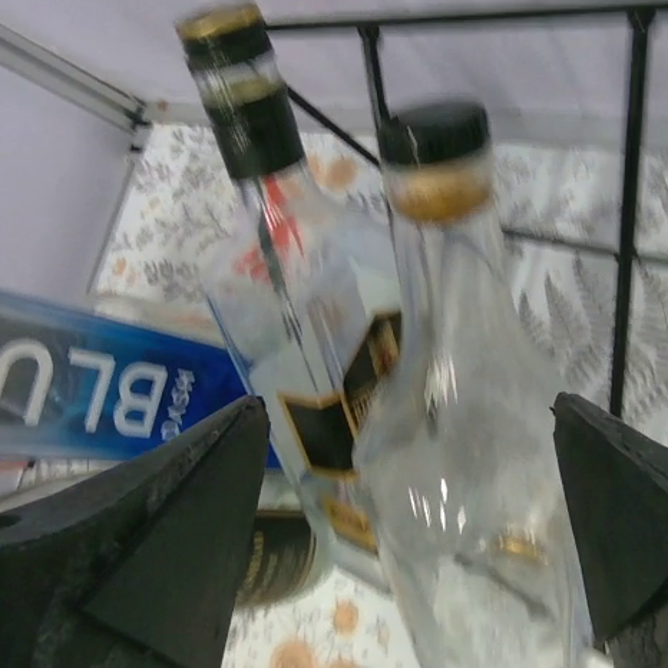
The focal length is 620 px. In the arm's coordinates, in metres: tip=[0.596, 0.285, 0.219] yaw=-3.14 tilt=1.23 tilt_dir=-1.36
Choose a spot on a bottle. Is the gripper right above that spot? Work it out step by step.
Bottle: at (463, 502)
Where the gripper would land: (502, 433)
Gap right in the image ≈ -0.020 m
Gap up in the image ≈ -0.020 m
Image right, in the arm's axes = (cos(yaw), sin(yaw)) = (cos(-3.14), sin(-3.14)) = (-1.000, -0.002)
Image up, in the arm's axes = (-sin(yaw), cos(yaw)) = (0.002, -1.000)
Move = gap right · image right + gap up · image up = -0.020 · (-1.000, -0.002) + (-0.020) · (0.002, -1.000) = (0.020, 0.020) m
Goal = tip + move = (0.596, 0.285) + (0.020, 0.020) = (0.616, 0.305) m
Distance to move = √(0.020² + 0.020²) = 0.028 m
Lined up (within 0.02 m)? 0.028 ≥ 0.02, so no
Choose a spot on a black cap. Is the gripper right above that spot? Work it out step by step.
Black cap: at (439, 131)
Where the gripper would land: (502, 433)
Gap right in the image ≈ 0.016 m (as if seen from straight overhead; perspective puts the point's pixel left of the landing spot)
Gap up in the image ≈ 0.065 m
Image right, in the arm's axes = (cos(yaw), sin(yaw)) = (cos(-3.14), sin(-3.14)) = (-1.000, -0.002)
Image up, in the arm's axes = (-sin(yaw), cos(yaw)) = (0.002, -1.000)
Move = gap right · image right + gap up · image up = 0.016 · (-1.000, -0.002) + 0.065 · (0.002, -1.000) = (-0.016, -0.065) m
Goal = tip + move = (0.596, 0.285) + (-0.016, -0.065) = (0.580, 0.220) m
Distance to move = √((-0.016)² + (-0.065)²) = 0.067 m
Lined up (within 0.02 m)? 0.067 ≥ 0.02, so no
